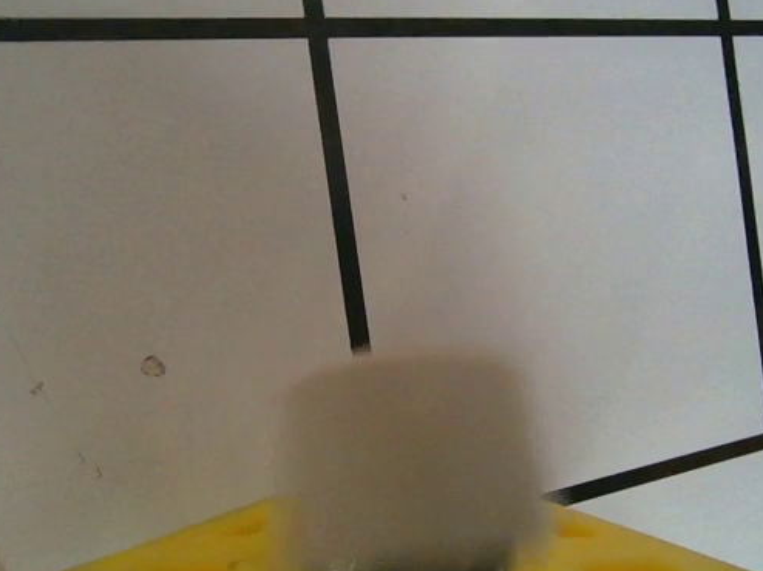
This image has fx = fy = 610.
How far vertically does the stapler located at (408, 465) sit from the gripper's forward line, in the gripper's own frame? From the hand camera's perspective, the stapler located at (408, 465) is offset from the gripper centerline by 1.2 inches up.
